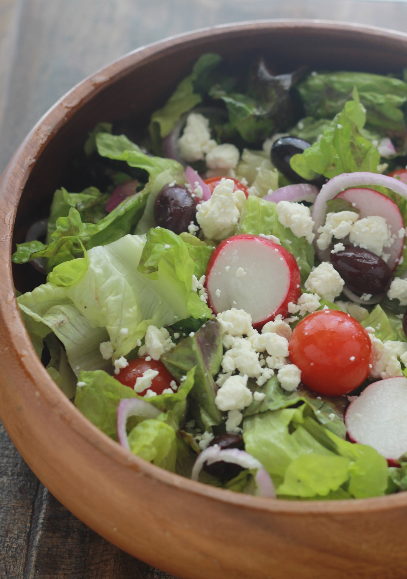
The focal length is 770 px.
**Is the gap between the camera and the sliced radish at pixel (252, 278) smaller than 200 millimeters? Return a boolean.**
False

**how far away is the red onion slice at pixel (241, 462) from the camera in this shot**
Looks like 215 millimeters.

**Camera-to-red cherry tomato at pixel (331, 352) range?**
Approximately 232 millimeters.

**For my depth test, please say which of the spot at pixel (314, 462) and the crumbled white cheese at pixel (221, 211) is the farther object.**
It's the crumbled white cheese at pixel (221, 211).

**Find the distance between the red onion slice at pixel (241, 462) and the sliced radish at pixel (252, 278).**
Estimated: 64 millimeters.

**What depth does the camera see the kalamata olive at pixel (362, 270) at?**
That's 253 millimeters.

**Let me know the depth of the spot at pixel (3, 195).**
250 millimeters or so.

